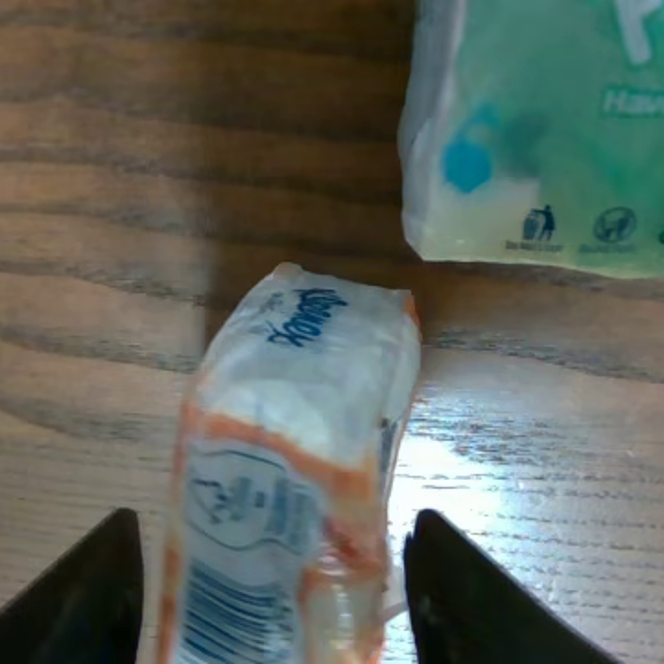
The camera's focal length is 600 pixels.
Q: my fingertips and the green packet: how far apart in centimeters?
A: 7.5 cm
